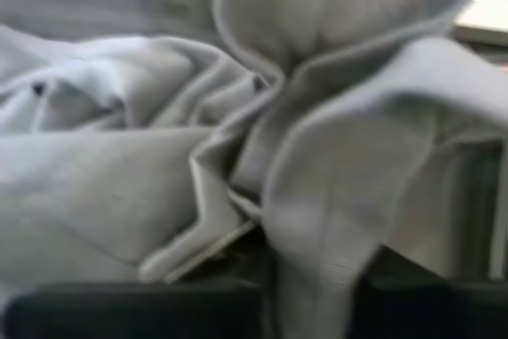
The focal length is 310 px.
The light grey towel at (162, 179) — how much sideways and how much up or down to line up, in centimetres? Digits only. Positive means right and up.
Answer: (-4.7, 1.8)
